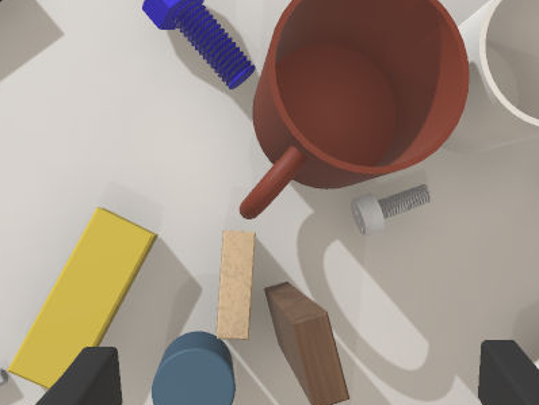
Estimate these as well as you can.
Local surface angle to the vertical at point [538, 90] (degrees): 0
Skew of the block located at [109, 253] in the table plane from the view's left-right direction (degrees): 63
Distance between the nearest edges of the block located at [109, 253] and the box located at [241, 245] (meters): 0.035
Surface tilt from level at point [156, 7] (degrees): 60
